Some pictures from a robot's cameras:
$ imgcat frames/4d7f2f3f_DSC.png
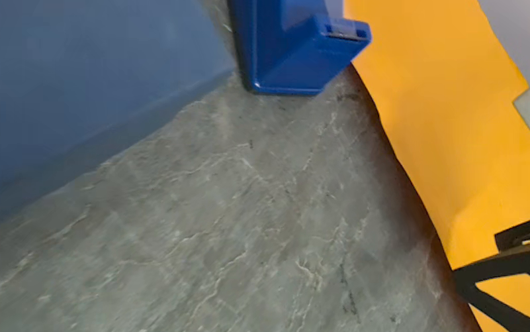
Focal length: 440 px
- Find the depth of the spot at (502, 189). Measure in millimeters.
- ~427 mm.
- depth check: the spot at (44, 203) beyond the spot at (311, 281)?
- No.
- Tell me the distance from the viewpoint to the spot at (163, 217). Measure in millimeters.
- ~234 mm.
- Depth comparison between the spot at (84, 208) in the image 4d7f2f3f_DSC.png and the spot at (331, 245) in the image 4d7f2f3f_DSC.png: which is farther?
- The spot at (331, 245) in the image 4d7f2f3f_DSC.png.
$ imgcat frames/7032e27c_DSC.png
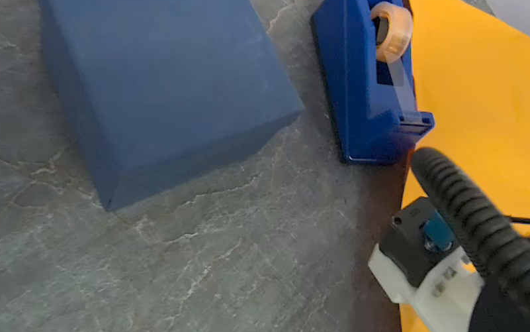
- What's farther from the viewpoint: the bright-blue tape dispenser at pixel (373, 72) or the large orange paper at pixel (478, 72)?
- The large orange paper.
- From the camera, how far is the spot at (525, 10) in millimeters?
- ~627 mm.
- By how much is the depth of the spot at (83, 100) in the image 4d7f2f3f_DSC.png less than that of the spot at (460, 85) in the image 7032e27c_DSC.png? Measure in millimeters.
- 355 mm.
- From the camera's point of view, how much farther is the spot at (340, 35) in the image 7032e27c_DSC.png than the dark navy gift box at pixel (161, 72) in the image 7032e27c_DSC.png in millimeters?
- ~128 mm.
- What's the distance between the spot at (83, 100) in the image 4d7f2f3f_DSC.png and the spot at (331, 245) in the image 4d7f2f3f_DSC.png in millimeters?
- ~189 mm.
